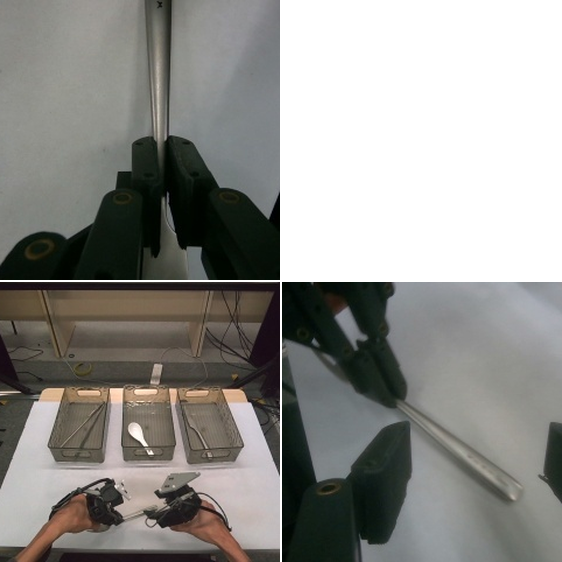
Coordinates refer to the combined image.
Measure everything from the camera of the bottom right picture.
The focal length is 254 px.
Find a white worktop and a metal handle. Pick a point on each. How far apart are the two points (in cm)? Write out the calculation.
White worktop: pixel (535, 370), depth ≈ 18.8 cm
Metal handle: pixel (459, 451), depth ≈ 16.2 cm
Difference across the image ≈ 8.1 cm
Depth difference = 18.8 − 16.2 = 2.6 cm
Distance = √(difference across the image² + depth difference²) = √(8.1² + 2.6²) = 8.5 cm
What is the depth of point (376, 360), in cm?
15.9
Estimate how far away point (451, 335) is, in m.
0.212
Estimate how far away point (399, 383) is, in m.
0.168
